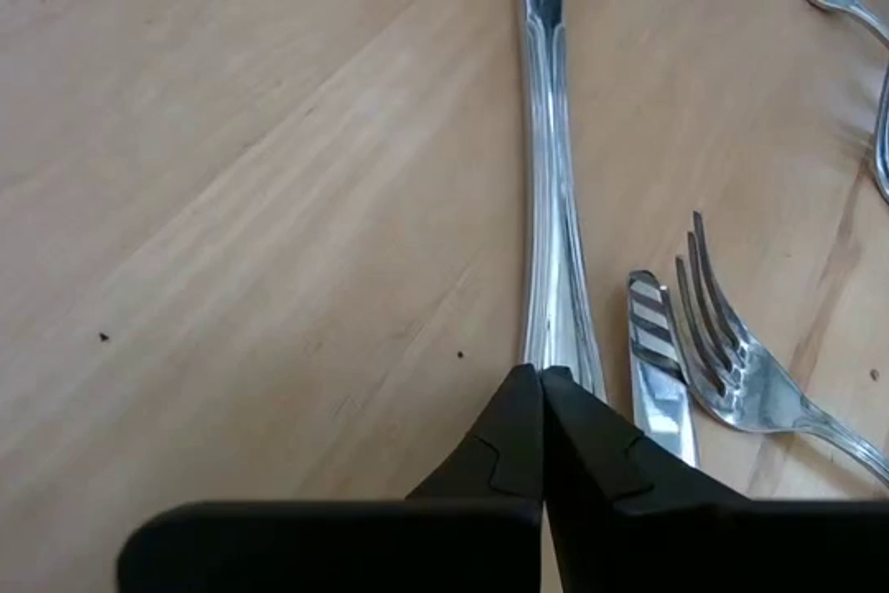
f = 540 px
Q: Move the jaws to point at the handle at (558,323): how far each way?
A: Right: 0.4 cm / up: 1.4 cm
Q: What's the approach distance from the fingertips to the fork at (744,389)?
A: About 1.4 cm
Q: can u tell if the knife at (657,379) is left or right of gripper
A: Right
Q: Approach-axis distance from fingertips to the knife at (657,379), please.
A: About 0.7 cm
